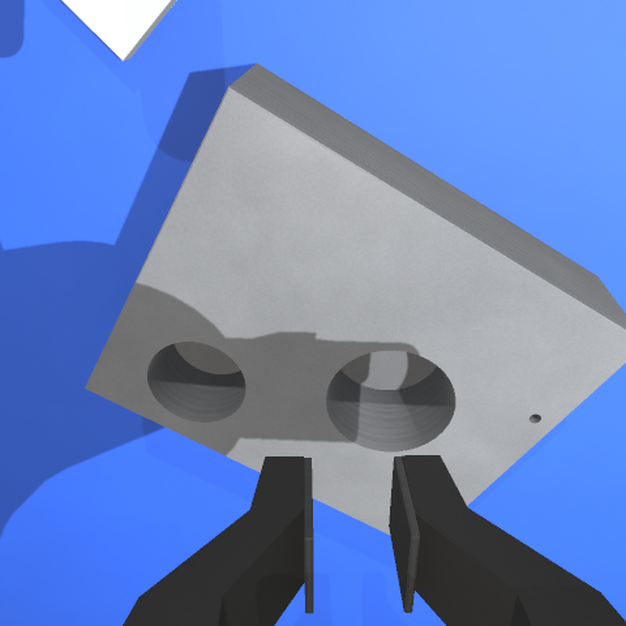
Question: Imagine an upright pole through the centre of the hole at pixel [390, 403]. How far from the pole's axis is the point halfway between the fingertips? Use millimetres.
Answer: 36 mm

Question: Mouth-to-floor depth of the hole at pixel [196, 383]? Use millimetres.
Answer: 30 mm

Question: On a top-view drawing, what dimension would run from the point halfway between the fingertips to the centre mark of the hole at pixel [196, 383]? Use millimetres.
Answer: 64 mm

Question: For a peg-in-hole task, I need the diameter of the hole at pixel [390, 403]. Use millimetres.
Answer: 46 mm

